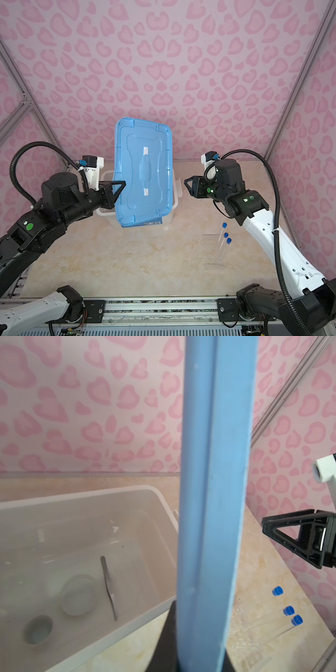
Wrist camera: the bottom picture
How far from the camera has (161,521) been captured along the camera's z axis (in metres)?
0.422

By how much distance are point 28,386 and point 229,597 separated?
1.840 ft

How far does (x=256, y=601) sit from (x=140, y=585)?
0.359 meters

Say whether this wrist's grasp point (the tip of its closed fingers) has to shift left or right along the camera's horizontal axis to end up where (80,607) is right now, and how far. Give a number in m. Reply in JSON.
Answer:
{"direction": "left", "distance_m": 0.179}

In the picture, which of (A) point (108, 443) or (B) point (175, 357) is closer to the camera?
(B) point (175, 357)

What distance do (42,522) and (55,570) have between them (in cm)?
13.0

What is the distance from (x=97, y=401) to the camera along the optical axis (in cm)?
50.4

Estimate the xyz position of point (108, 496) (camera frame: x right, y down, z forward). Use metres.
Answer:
(-0.116, -0.014, 0.390)

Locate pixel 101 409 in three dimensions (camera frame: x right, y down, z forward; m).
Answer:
(-0.173, -0.234, 0.523)

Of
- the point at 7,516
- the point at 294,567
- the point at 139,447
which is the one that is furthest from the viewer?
the point at 294,567

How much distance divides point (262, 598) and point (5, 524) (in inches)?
25.49

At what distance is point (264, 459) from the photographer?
79.0 cm

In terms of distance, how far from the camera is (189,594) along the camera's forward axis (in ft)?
0.174

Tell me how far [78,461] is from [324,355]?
863mm

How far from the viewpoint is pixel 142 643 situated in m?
0.405

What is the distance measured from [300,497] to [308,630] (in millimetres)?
427

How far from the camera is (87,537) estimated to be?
17.59 inches

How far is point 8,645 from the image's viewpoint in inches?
13.63

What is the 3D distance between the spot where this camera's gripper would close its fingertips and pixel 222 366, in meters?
0.095

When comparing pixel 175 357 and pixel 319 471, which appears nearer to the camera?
pixel 319 471

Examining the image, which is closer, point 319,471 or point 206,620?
point 206,620

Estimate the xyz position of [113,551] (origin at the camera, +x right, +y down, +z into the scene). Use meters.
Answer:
(-0.134, 0.114, 0.498)

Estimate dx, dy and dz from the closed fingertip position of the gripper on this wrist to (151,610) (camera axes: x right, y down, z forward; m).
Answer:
(-0.032, 0.096, 0.189)

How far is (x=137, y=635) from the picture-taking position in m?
0.410

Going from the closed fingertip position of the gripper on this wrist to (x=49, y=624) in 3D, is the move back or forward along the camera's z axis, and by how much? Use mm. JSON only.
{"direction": "forward", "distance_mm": 256}

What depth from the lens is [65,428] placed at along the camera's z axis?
1.733 feet

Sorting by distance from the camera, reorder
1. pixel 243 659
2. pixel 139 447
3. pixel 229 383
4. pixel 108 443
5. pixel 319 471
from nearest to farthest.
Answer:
1. pixel 229 383
2. pixel 319 471
3. pixel 243 659
4. pixel 108 443
5. pixel 139 447
